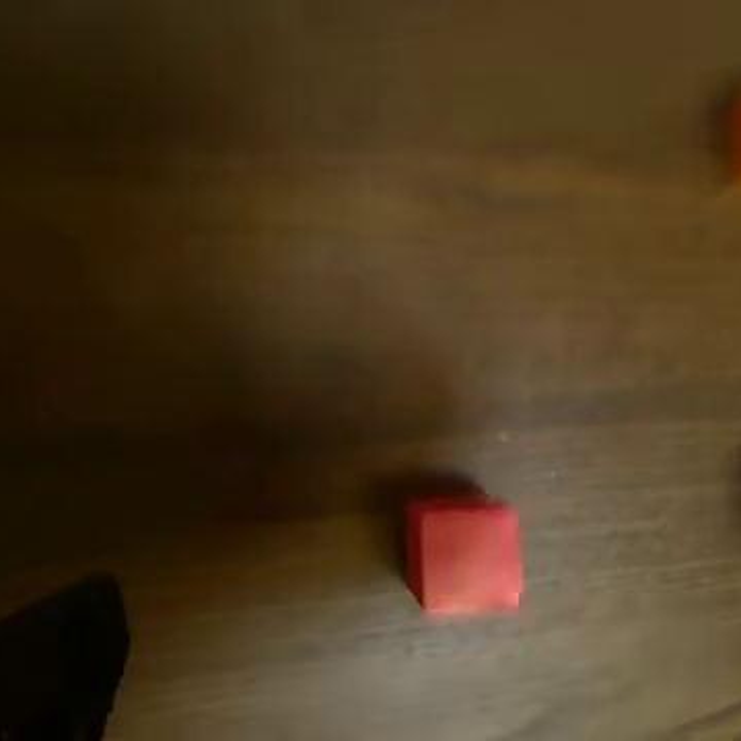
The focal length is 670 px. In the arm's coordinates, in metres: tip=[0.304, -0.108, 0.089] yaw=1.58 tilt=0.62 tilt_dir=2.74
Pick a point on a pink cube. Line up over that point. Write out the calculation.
Pink cube: pixel (464, 554)
Going straight down, the gripper lands at: (366, 525)
Offset right in the image: about 0.023 m
Offset up in the image: about -0.005 m
Image right, in the arm's axes = (cos(yaw), sin(yaw)) = (cos(1.58), sin(1.58)) = (-0.009, 1.000)
Image up, in the arm's axes = (-sin(yaw), cos(yaw)) = (-1.000, -0.009)
Move = offset right * image right + offset up * image up = 0.023 * (-0.009, 1.000) + (-0.005) * (-1.000, -0.009) = (0.005, 0.023) m
New position = tip + move = (0.304, -0.108) + (0.005, 0.023) = (0.309, -0.085) m
Distance to move = sqrt(0.005^2 + 0.023^2) = 0.024 m
Lined up before moving (within 0.02 m)? 0.024 >= 0.02, so no
